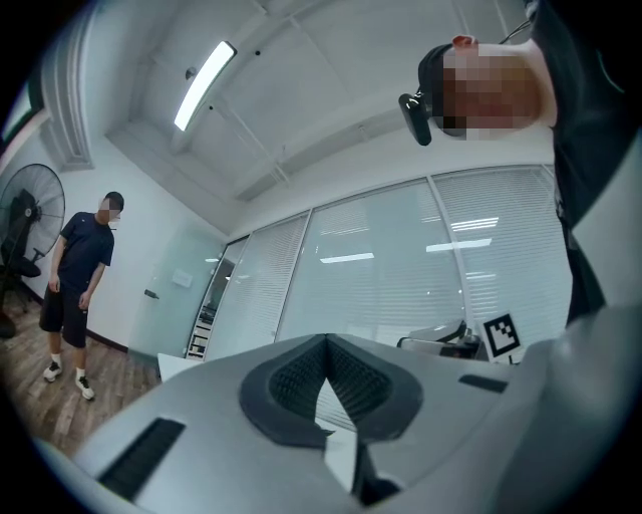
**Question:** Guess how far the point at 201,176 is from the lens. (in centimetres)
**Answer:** 217.8 centimetres

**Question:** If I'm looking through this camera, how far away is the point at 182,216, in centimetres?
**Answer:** 186.9 centimetres

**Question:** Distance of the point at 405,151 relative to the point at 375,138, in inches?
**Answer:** 26.1 inches

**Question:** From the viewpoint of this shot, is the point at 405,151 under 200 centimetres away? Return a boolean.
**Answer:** true

